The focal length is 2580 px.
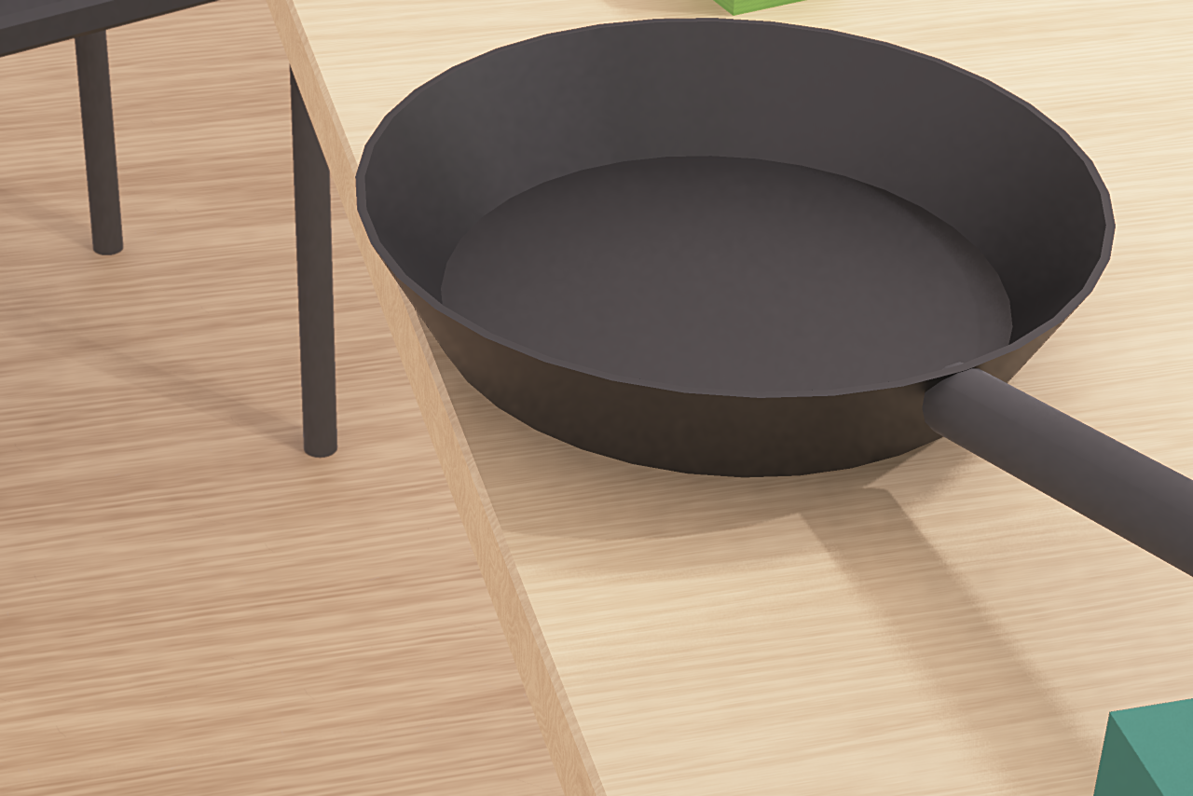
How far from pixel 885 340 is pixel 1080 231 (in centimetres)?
7.1

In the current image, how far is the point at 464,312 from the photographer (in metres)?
0.828

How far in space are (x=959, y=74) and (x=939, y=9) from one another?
151mm

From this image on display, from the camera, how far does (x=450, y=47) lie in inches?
39.06

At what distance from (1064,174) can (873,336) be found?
0.087m

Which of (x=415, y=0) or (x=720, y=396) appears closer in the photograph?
(x=720, y=396)

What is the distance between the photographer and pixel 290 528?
6.685ft

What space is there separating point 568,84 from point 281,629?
1092mm

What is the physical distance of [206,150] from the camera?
8.324 feet

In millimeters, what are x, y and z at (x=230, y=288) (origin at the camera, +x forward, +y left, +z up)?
(2329, 330, 99)

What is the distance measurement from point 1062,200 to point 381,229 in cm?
22.2

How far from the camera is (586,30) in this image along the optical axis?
907 mm

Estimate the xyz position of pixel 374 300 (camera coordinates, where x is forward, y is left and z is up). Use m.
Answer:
(2.320, 0.200, 0.087)

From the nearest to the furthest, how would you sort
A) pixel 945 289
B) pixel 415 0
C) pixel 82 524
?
pixel 945 289 < pixel 415 0 < pixel 82 524

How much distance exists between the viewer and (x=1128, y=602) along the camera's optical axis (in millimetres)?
723

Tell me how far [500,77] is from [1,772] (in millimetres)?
1051

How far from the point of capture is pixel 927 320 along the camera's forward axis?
834 millimetres

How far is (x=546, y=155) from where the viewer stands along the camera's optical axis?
2.954 feet

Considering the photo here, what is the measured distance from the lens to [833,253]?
2.842 ft

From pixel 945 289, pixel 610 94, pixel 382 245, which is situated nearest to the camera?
pixel 382 245

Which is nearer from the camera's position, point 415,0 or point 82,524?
point 415,0

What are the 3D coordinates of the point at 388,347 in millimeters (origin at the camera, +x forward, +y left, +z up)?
(2258, 182, 44)
